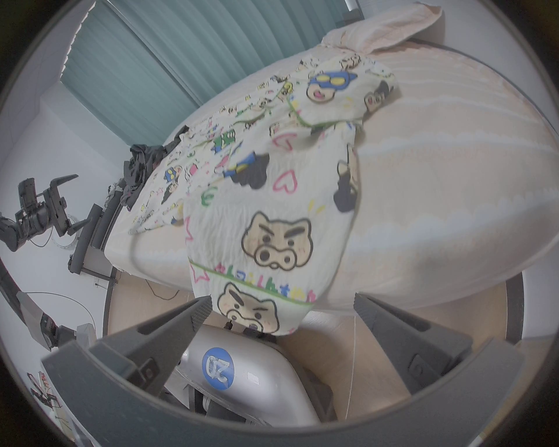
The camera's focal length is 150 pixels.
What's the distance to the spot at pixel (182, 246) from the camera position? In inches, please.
Its depth is about 6.3 inches.

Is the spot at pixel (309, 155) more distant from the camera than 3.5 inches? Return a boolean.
true

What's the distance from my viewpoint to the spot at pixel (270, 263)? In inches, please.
It's about 4.0 inches away.

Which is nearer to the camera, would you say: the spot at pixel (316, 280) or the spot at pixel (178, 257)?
the spot at pixel (316, 280)

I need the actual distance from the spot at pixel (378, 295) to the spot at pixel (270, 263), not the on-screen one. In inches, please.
It's about 3.0 inches.

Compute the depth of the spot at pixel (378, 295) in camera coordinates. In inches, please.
Roughly 3.2 inches from the viewpoint.

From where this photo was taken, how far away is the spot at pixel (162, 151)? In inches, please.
Close to 21.9 inches.

